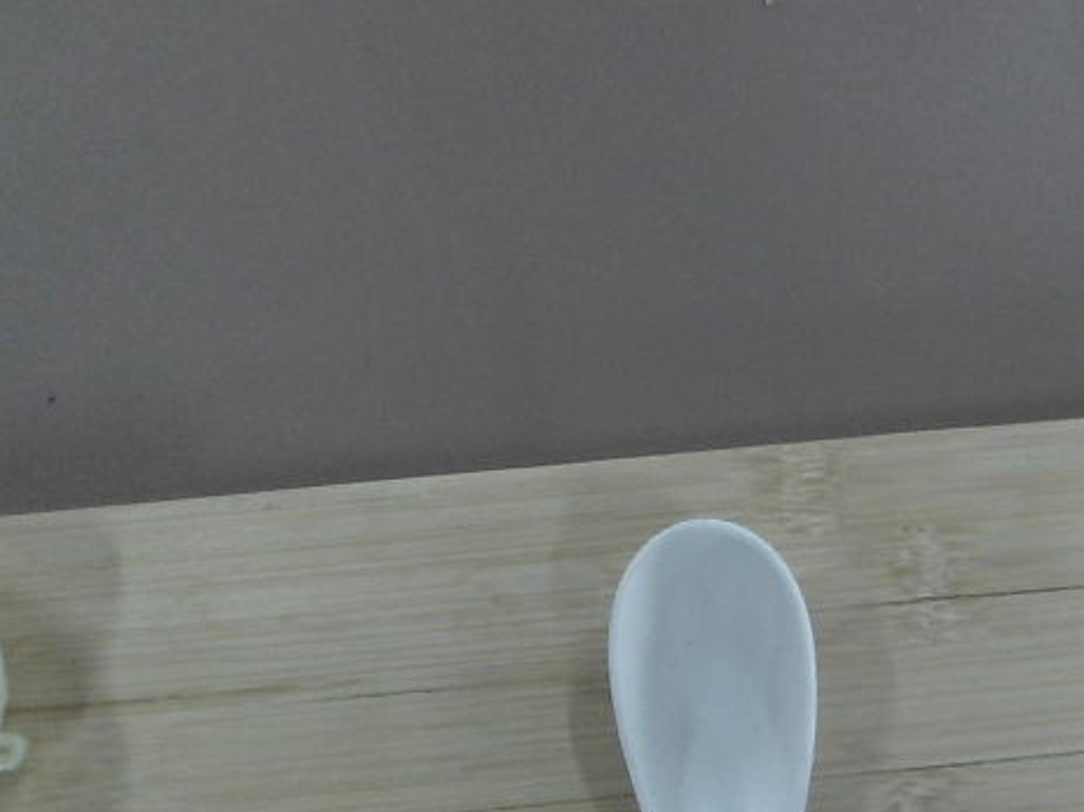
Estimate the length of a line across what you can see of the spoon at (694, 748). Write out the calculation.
True span ≈ 3.3 cm
Opposite edges: (623, 748), (813, 748)
Apparent span = 813 − 623 = 190 px
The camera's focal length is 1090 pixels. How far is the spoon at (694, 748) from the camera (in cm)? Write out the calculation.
Depth = focal length × true span / apparent span = 1090 × 3.3 / 190 = 18.9 cm
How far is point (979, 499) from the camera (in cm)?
21.6
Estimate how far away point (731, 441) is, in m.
0.234
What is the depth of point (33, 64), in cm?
25.3
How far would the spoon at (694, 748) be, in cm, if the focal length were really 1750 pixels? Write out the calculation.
Depth = focal length × true span / apparent span = 1750 × 3.3 / 190 = 30.4 cm
